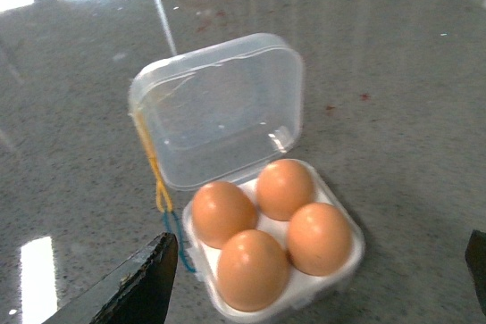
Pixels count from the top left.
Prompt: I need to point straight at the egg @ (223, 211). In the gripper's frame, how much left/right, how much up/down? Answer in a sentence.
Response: To center the egg @ (223, 211) on the tool axis, the gripper moves 4.7 cm to the left and 6.7 cm down.

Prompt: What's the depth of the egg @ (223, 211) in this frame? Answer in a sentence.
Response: The camera's distance to the egg @ (223, 211) comes out to 22.2 cm.

